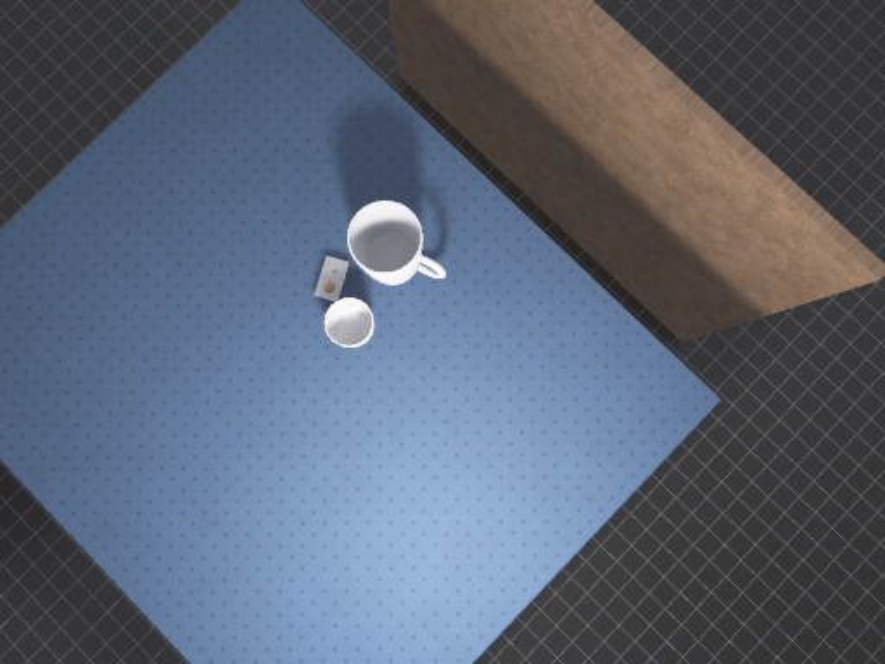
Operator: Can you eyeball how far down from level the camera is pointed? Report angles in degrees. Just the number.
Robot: 84
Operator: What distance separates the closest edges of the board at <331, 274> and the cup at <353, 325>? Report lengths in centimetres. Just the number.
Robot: 1.4
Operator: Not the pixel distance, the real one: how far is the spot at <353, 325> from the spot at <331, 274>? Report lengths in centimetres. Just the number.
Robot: 8.1
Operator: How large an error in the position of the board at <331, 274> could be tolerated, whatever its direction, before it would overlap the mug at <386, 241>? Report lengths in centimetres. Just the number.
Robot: 2.0
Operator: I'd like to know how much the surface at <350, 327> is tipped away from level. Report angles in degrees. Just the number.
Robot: 1
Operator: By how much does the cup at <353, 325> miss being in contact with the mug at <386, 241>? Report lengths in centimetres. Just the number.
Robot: 3.6
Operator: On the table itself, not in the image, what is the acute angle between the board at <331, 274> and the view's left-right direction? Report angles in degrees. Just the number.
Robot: 74
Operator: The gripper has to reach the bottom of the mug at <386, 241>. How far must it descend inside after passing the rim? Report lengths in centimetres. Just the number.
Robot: 12.4
